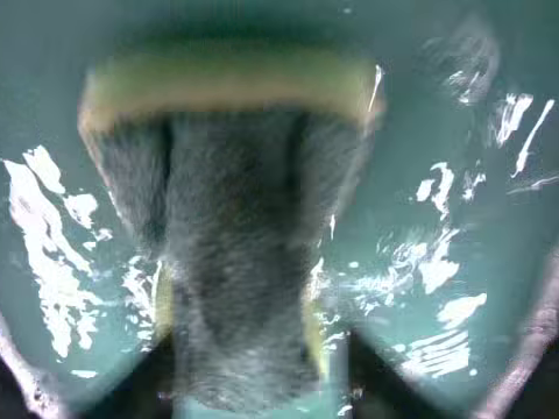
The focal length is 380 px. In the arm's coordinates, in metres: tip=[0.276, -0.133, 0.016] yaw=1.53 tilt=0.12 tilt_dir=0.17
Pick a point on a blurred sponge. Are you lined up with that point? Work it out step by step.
Blurred sponge: pixel (234, 269)
Where the gripper would land: (260, 343)
Offset right in the picture ~ -0.005 m
Offset up in the picture ~ 0.029 m
Picture right, in the arm's axes = (cos(yaw), sin(yaw)) = (cos(1.53), sin(1.53)) = (0.041, 0.999)
Picture up, in the arm's axes = (-sin(yaw), cos(yaw)) = (-0.999, 0.041)
Move = offset right * picture right + offset up * picture up = -0.005 * (0.041, 0.999) + 0.029 * (-0.999, 0.041) = (-0.029, -0.004) m
Target = tip + move = (0.276, -0.133) + (-0.029, -0.004) = (0.247, -0.137) m
Length of the move = sqrt((-0.029)**2 + (-0.004)**2) = 0.029 m
Lined up (within 0.02 m)? 0.029 >= 0.02, so no
